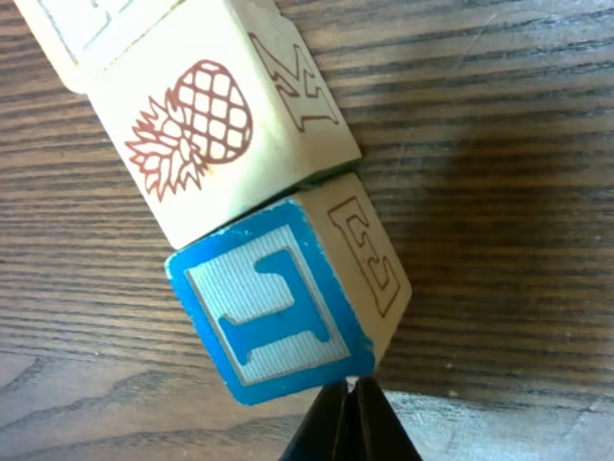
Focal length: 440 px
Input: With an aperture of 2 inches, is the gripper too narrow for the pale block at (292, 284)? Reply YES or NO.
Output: NO
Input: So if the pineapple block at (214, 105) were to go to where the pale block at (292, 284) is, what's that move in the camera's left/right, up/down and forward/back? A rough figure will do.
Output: right: 0 inches / down: 1 inch / forward: 0 inches
